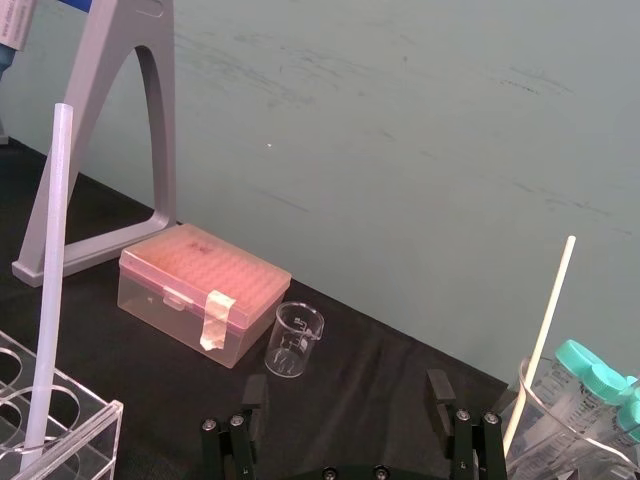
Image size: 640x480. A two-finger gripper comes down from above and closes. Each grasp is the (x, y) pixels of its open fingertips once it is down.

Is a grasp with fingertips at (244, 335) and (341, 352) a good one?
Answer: No

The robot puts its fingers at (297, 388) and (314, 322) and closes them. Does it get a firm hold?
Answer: Yes

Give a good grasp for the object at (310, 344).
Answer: [[262, 365], [325, 334]]

